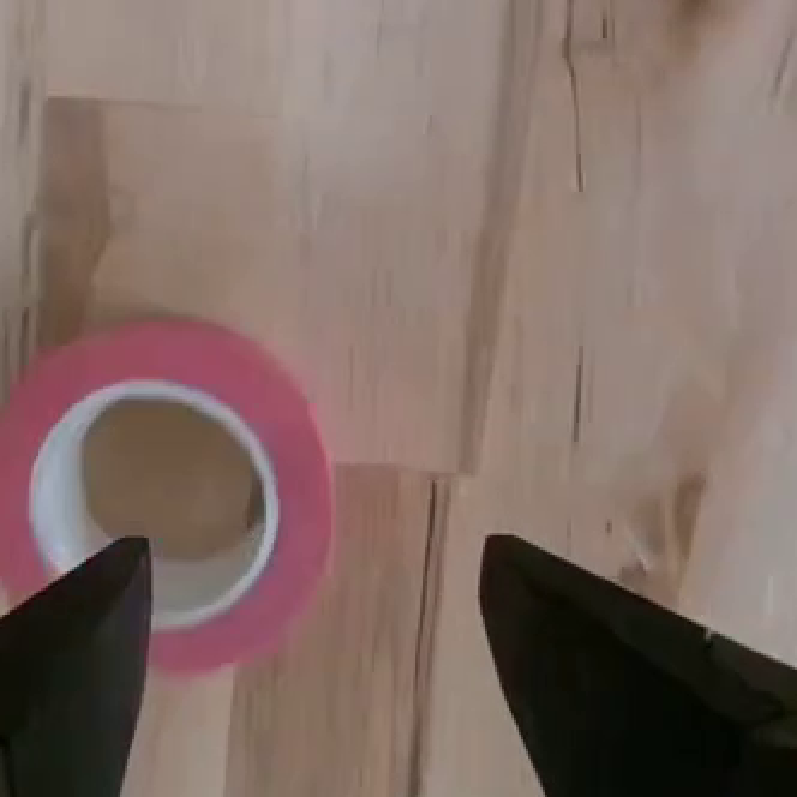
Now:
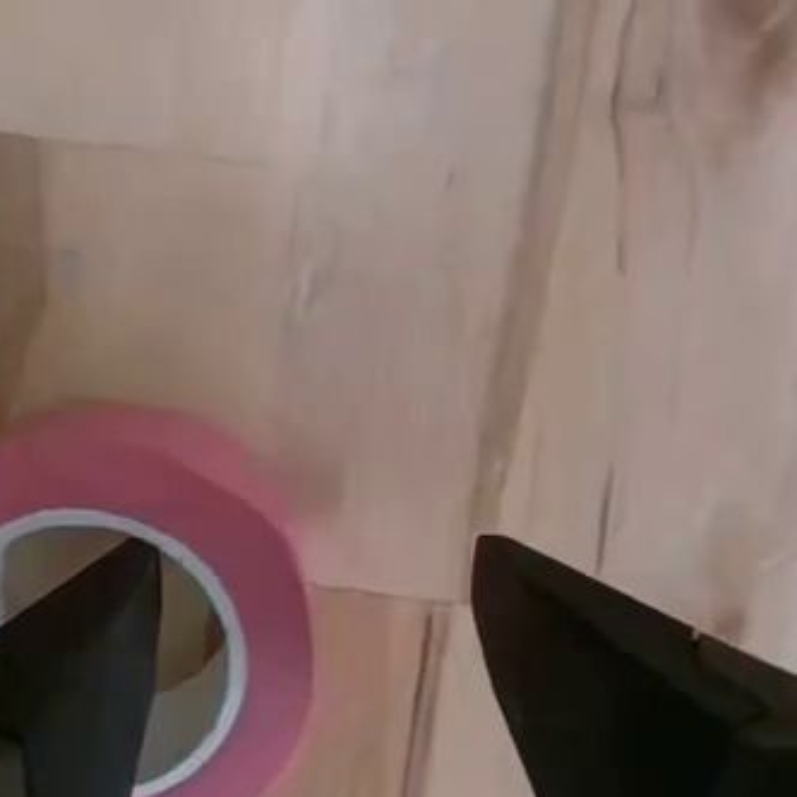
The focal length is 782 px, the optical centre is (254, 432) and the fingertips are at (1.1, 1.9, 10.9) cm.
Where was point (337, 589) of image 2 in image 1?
[355, 464]
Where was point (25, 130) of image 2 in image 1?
[89, 95]
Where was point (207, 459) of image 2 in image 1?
[244, 361]
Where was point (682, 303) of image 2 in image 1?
[635, 208]
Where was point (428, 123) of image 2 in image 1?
[411, 73]
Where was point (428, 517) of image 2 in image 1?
[429, 401]
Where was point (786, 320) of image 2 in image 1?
[725, 219]
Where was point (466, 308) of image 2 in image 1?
[449, 231]
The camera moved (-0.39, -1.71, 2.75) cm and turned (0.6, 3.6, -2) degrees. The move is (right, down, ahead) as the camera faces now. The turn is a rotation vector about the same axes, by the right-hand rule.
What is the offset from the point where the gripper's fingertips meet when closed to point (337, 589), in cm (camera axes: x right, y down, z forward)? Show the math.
In image 1: (355, 464)
Lens distortion: small
Corrected for the turn = (355, 464) rotated by (-0.6, -3.6, 2) degrees = (304, 475)
Parallax in y = 475 - 589 = -114 px
Pixels from centre = 475 - 432 = 43 px
Depth = (focal length · move down - pixels from centre · move ahead) / parallax = (782 · (-1.71) - 43 · 2.75) / (-114) = (-1337.22 - 118.25) / (-114) = -1455.47 / (-114) = 12.8 cm
Right of the camera = (x - centre x) · depth / focal length = (337 - 254) · 12.8 / 782 = 1.4 cm
Down from the camera = (y - centre y) · depth / focal length = (589 - 432) · 12.8 / 782 = 2.6 cm
Offset = (right, down, depth) - fingertips = (1.4, 2.6, 12.8) - (1.1, 1.9, 10.9) = (0.3, 0.7, 1.9) cm
Would closing now pinch that exact spot? no
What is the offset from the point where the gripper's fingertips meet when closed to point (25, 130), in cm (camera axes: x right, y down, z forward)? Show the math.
In image 1: (89, 95)
Lens distortion: small
Corrected for the turn = (89, 95) rotated by (-0.6, -3.6, 2) degrees = (50, 93)
Parallax in y = 93 - 130 = -37 px
Pixels from centre = 93 - 432 = -339 px
Depth = (focal length · move down - pixels from centre · move ahead) / parallax = (782 · (-1.71) - (-339) · 2.75) / (-37) = (-1337.22 - (-932.25)) / (-37) = -404.97 / (-37) = 10.9 cm
Right of the camera = (x - centre x) · depth / focal length = (25 - 254) · 10.9 / 782 = -3.2 cm
Down from the camera = (y - centre y) · depth / focal length = (130 - 432) · 10.9 / 782 = -4.2 cm
Offset = (right, down, depth) - fingertips = (-3.2, -4.2, 10.9) - (1.1, 1.9, 10.9) = (-4.3, -6.1, 0.0) cm
Would closing now pinch that exact spot? no
